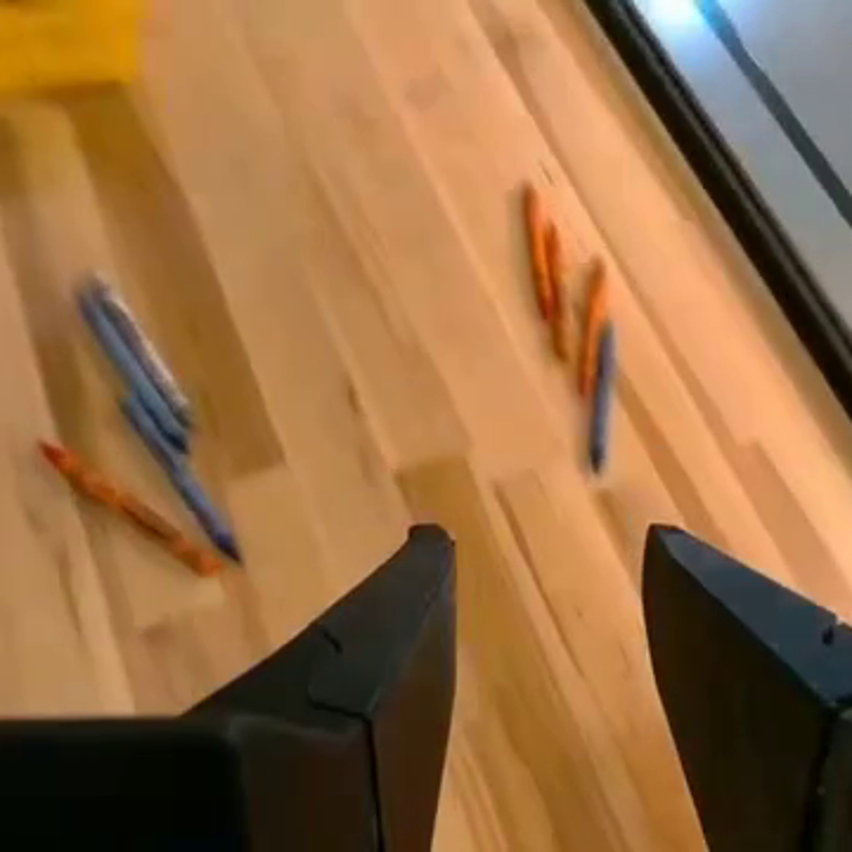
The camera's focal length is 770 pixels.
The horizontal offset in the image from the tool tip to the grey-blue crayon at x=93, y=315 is twenty centimetres left.
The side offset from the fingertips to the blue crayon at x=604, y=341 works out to five centimetres right.
